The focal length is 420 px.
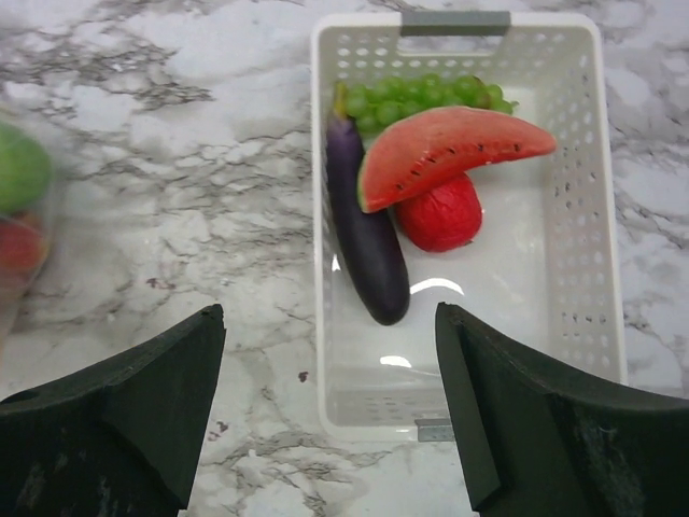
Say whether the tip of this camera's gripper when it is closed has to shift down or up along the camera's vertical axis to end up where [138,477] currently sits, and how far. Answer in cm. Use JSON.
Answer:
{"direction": "down", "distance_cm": 2.6}

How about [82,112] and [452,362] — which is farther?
[82,112]

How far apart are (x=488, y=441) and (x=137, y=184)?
364 mm

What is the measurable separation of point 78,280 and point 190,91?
0.193m

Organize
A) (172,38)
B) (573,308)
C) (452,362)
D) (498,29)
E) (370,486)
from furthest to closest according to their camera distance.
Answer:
(172,38) → (370,486) → (573,308) → (498,29) → (452,362)

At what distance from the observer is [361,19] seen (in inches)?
11.77

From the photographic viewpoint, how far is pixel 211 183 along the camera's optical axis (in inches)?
14.55

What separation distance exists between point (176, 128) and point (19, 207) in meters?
0.136

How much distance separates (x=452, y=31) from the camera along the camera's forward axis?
305mm

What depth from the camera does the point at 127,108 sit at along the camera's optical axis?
14.69 inches

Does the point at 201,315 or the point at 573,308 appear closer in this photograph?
the point at 201,315

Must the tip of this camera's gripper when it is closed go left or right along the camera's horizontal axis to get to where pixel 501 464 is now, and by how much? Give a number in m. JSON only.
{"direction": "right", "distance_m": 0.038}

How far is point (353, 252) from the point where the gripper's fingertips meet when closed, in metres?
0.178

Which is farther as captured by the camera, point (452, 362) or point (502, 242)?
point (502, 242)

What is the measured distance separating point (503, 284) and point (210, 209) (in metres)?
0.263

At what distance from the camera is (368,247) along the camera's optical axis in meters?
0.318

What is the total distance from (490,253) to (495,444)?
11.62 inches

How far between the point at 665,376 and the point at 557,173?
8.03 inches

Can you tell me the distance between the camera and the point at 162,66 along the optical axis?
1.237 feet

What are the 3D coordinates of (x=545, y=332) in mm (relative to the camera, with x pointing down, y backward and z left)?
(61, -363, -171)

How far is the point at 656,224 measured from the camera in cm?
37.8

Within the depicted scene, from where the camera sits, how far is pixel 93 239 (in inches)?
14.28

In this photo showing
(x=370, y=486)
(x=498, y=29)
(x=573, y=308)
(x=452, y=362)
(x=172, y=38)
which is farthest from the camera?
(x=172, y=38)

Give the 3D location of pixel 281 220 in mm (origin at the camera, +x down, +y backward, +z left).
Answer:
(-36, -369, 58)

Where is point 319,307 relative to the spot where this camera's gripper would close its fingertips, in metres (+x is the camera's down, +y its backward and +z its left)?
(0.011, -0.130, 0.013)

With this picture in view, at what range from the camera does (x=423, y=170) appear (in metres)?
0.294

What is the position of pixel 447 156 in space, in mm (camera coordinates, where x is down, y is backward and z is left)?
(-75, -301, -71)
